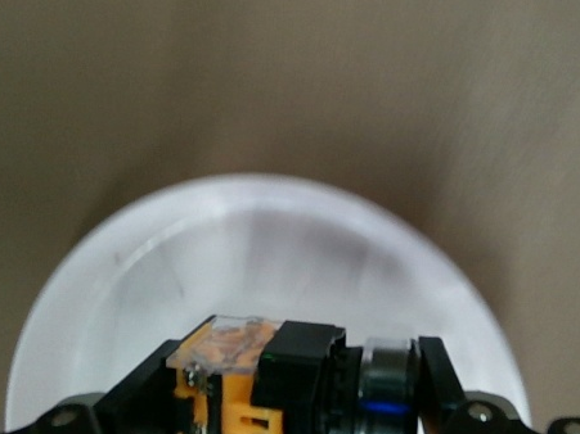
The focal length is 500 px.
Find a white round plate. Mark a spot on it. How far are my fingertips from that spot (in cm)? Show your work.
Where the fingertips would meet: pixel (306, 357), depth ≈ 16.4 cm
White round plate: pixel (282, 248), depth ≈ 18.2 cm
Ahead = object depth − fingertip depth = 18.2 − 16.4 = 1.8 cm
Right of the fingertips ≈ -1.0 cm
Down from the fingertips ≈ -3.3 cm
Total distance = √(ahead² + right² + down²) = √(1.8² + (-1.0)² + (-3.3)²) = 3.9 cm
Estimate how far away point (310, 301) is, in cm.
18.2
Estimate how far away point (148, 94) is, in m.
0.19
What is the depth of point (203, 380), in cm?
12.4
